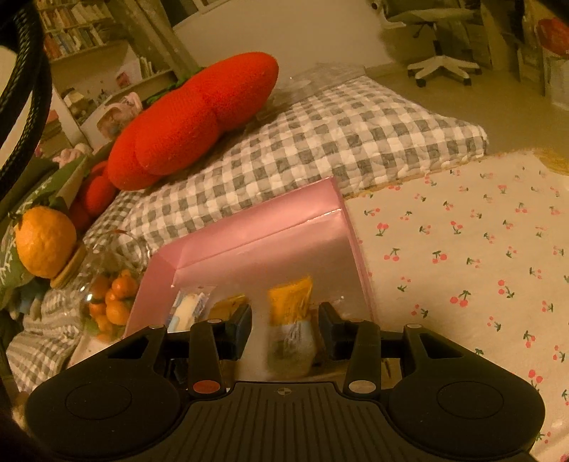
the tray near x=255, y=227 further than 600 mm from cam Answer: Nope
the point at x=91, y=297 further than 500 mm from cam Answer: Nope
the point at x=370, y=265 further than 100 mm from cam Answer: Yep
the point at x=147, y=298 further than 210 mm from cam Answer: Yep
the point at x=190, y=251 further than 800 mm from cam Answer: Nope
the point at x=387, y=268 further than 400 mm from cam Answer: Nope
